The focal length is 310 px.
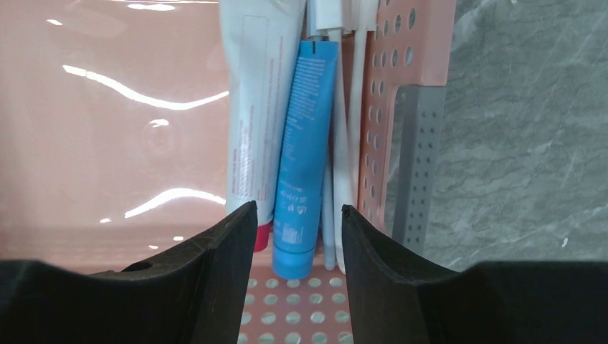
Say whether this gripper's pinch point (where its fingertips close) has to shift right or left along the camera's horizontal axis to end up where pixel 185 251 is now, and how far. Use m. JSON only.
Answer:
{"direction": "left", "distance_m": 0.029}

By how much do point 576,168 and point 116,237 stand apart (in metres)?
0.339

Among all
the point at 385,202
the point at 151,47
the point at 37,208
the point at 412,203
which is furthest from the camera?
the point at 37,208

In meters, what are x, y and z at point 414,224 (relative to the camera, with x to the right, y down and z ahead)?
(0.047, 0.024, 0.139)

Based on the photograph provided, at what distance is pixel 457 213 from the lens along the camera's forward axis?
23.1 centimetres

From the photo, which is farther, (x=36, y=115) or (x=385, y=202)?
(x=36, y=115)

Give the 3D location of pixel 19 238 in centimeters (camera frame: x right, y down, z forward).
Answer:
(-21.0, 4.9, 22.3)

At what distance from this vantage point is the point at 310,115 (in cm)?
16.9

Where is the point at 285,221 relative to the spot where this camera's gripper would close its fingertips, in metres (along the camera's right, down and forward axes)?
(-0.010, 0.013, 0.044)

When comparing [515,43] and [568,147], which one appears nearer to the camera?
[515,43]

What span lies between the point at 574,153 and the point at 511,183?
4.8 cm

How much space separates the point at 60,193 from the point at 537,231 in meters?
0.351

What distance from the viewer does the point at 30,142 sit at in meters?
0.203

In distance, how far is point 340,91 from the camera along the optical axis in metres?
0.177

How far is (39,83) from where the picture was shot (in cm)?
19.2

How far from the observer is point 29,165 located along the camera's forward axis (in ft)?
0.679

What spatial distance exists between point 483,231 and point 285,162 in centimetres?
16.4

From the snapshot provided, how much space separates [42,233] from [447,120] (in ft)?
0.977

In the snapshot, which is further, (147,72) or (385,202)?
(147,72)

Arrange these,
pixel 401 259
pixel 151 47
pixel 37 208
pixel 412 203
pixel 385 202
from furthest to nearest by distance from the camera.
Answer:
pixel 37 208 > pixel 151 47 > pixel 385 202 > pixel 412 203 > pixel 401 259

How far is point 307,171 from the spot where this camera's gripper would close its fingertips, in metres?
0.038

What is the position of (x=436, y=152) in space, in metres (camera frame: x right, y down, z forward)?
(0.053, -0.008, 0.130)

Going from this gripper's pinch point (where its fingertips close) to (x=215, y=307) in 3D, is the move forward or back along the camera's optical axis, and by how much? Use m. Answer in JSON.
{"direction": "back", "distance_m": 0.063}

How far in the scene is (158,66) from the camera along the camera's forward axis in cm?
19.2

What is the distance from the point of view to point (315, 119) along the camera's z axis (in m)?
0.168

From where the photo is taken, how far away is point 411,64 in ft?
0.423

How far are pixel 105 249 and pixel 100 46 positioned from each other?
14.2 cm
